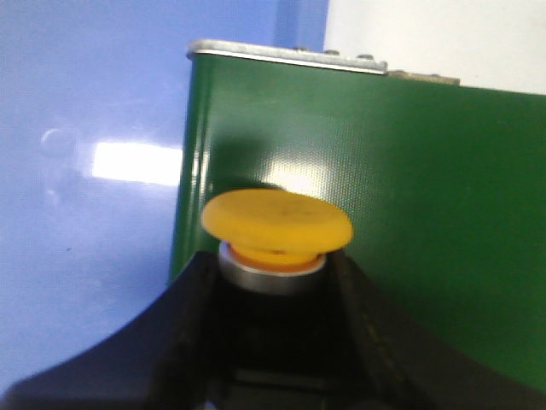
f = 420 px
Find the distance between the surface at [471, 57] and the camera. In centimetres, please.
24.2 centimetres.
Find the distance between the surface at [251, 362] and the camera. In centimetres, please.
10.9 centimetres.
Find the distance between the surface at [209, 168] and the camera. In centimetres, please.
16.8 centimetres.
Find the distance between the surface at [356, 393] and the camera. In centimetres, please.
8.1 centimetres.
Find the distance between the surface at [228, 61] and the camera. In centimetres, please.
16.6 centimetres.
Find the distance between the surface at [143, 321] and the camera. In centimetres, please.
8.3 centimetres.
